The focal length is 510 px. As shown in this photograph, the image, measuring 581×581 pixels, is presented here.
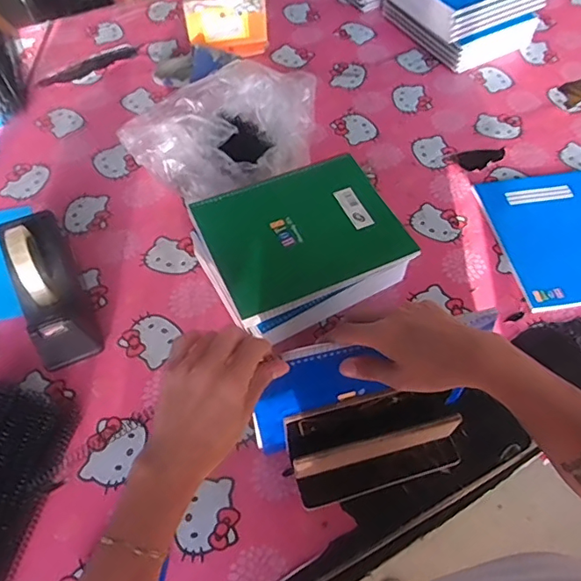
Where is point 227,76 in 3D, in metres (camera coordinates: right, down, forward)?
(-0.110, -0.375, 0.913)

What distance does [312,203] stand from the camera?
72.8 centimetres

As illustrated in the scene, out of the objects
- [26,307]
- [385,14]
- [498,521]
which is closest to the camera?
[26,307]

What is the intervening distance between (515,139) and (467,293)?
15.35 inches

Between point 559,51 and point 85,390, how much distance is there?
1201mm

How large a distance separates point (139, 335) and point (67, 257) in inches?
5.86

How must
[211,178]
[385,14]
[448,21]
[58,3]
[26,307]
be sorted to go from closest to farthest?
[26,307]
[211,178]
[448,21]
[385,14]
[58,3]

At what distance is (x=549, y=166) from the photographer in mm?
954

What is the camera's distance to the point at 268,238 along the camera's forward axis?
2.285ft

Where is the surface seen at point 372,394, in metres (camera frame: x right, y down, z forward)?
(0.089, 0.112, 0.552)

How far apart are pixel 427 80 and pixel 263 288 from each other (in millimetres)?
684

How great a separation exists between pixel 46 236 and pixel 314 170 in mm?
387

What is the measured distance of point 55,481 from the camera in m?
0.62

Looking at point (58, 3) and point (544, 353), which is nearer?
point (544, 353)

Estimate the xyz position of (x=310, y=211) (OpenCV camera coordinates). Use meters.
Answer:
(0.028, -0.109, 0.717)

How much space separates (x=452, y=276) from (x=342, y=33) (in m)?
0.68

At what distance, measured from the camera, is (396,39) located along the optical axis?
3.866 feet

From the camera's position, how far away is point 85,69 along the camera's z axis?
42.82 inches

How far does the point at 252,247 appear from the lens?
68.6 cm

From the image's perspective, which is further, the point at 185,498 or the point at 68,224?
the point at 68,224

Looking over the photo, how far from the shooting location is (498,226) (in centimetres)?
84.7

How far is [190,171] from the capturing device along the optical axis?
0.82 metres

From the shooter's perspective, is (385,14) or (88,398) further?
(385,14)
